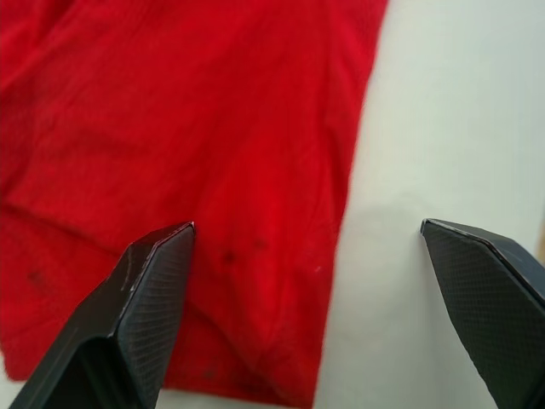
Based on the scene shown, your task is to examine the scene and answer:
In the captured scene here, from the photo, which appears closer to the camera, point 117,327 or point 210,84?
point 117,327

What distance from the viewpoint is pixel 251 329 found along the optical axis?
83 millimetres

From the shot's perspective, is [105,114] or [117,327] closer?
[117,327]

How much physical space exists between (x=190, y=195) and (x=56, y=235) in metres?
0.041

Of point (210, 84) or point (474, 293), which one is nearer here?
point (474, 293)

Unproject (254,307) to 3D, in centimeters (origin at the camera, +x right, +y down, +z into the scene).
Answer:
(-0.5, 2.6, 8.4)

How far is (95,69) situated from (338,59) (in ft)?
0.248

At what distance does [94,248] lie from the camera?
98mm

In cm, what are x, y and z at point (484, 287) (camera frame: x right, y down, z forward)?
(4.6, 1.8, 7.2)

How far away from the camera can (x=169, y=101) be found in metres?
0.112

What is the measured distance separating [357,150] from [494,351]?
0.204ft

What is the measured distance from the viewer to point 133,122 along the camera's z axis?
0.109 meters

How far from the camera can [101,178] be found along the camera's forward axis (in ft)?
0.342

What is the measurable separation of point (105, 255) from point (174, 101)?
5.4cm

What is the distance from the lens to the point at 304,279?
86 mm

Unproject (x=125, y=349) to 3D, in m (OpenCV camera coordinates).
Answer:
(-0.026, 0.025, 0.058)

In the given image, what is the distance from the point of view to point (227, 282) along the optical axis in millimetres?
89

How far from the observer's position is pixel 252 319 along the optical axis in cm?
8.3

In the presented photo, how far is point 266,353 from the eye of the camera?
3.20 inches

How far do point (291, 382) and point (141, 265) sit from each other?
0.152 feet

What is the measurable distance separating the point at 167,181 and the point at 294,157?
1.64 inches
